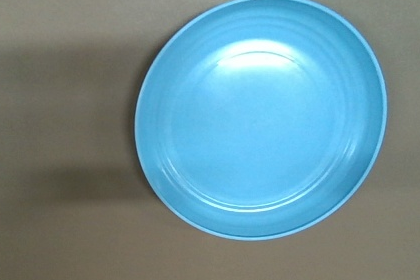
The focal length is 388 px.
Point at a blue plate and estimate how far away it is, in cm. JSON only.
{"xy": [261, 117], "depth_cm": 31.9}
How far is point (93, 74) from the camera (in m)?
0.31
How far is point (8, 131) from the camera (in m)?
0.33
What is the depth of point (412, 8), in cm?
29.6
